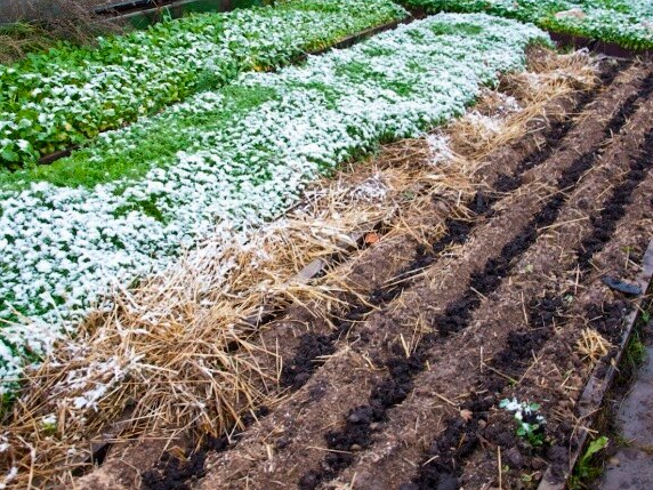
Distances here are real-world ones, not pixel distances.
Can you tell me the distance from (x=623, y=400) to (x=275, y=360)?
184 cm

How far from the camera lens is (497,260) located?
4518 millimetres

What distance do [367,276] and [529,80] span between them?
4.13 metres

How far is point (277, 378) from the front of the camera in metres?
3.55

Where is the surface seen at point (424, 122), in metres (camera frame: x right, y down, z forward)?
(0.87, -1.09, 6.15)

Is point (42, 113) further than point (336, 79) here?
No

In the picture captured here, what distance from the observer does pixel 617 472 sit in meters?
3.21

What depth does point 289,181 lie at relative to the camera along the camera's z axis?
16.4 ft

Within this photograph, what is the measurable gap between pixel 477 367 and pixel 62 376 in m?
2.08

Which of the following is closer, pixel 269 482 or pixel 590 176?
pixel 269 482

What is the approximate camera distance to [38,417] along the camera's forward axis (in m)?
3.22

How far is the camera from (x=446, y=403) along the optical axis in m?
3.39

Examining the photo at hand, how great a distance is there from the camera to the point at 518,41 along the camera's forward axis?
8.27 meters

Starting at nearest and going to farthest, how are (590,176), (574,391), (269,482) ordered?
(269,482) < (574,391) < (590,176)

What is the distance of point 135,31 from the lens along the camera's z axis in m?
7.16

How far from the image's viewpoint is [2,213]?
4061 millimetres

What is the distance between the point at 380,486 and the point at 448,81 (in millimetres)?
4746

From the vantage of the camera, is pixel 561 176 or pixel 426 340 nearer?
pixel 426 340

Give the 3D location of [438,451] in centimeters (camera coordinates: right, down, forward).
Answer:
(52, 95, 319)

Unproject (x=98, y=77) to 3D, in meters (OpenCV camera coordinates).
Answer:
(-1.93, -1.42, 5.92)

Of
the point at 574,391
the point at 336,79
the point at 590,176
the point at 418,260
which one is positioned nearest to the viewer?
the point at 574,391

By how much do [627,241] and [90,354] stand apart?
3464mm

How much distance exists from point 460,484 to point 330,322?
3.96 feet
